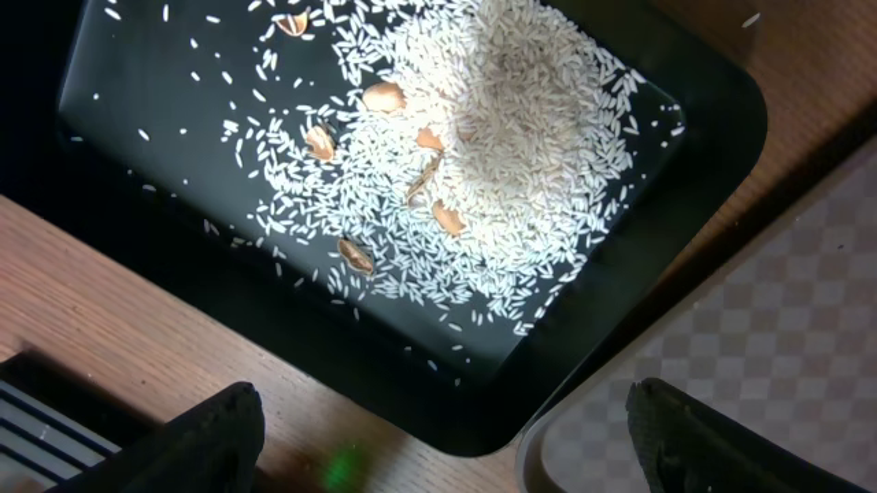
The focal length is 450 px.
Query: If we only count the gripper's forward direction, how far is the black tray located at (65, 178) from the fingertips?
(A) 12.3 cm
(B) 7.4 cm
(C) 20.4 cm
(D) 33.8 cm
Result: (A)
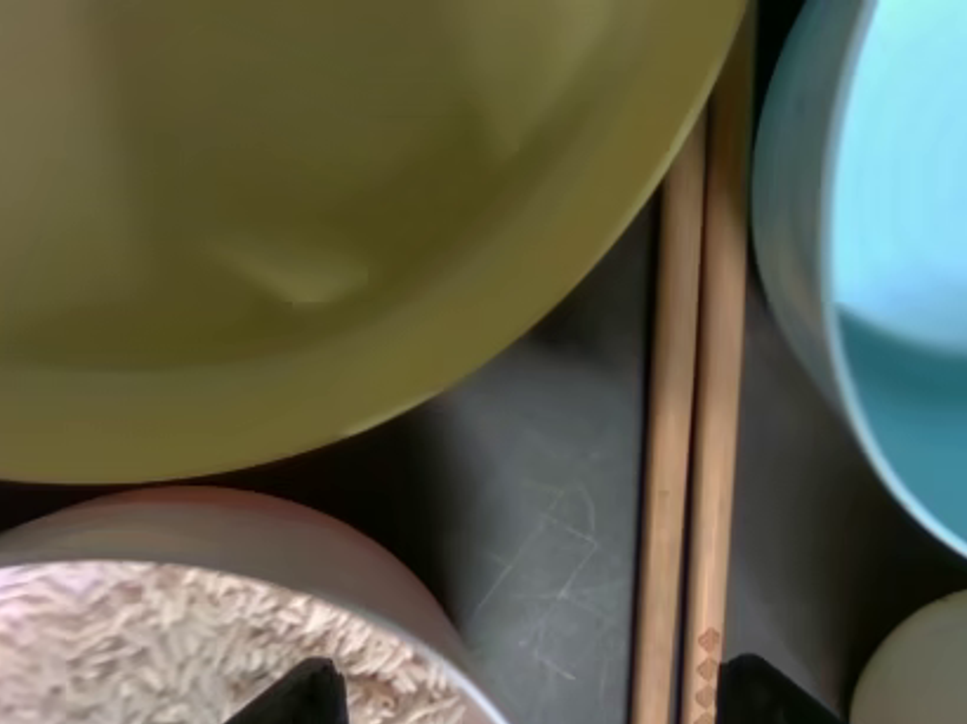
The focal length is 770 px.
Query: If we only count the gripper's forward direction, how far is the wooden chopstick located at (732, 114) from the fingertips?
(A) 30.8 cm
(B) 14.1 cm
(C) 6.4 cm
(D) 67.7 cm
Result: (C)
